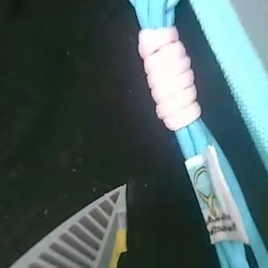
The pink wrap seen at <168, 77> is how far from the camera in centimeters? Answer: 12.9cm
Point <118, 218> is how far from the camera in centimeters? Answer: 12.1cm
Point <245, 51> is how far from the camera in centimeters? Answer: 13.0cm
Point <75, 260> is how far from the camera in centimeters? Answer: 10.2cm
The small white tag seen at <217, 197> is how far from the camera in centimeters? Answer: 13.1cm
